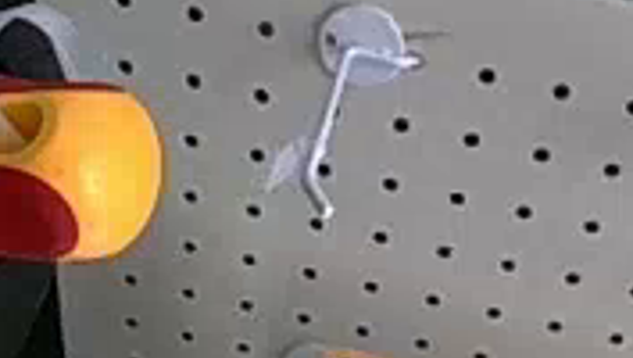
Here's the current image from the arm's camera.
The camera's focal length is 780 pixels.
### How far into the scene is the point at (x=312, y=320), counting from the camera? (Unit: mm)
378 millimetres.

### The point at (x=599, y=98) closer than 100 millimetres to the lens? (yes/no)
No.

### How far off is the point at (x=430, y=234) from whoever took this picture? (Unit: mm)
335 millimetres.

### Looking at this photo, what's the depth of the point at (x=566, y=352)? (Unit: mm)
354 millimetres.

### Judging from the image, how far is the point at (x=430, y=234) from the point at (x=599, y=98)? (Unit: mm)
94 millimetres.

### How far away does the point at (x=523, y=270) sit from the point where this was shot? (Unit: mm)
334 millimetres.

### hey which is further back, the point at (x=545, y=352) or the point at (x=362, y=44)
The point at (x=545, y=352).

